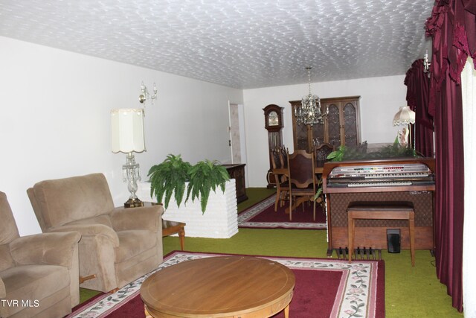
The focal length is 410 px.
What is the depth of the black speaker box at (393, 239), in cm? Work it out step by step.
Edges: (393, 228), (393, 253)
Actual size ≈ 24.7 cm
Size in pixels = 253 - 228 = 25 px
Distance from the camera = focal length · actual size / size in pixels = 410 · 24.7 / 25 = 405.1 cm
